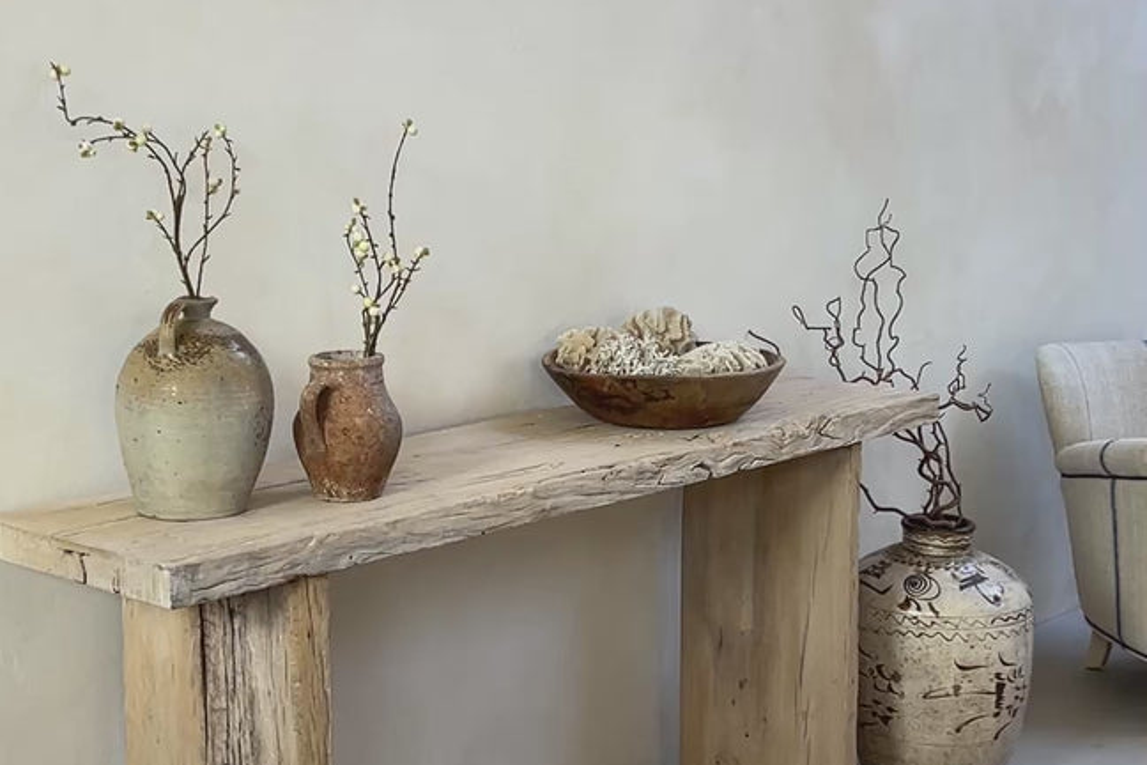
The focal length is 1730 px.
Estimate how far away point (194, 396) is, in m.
1.965
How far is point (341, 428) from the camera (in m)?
2.045
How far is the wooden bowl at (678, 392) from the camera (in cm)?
246.1
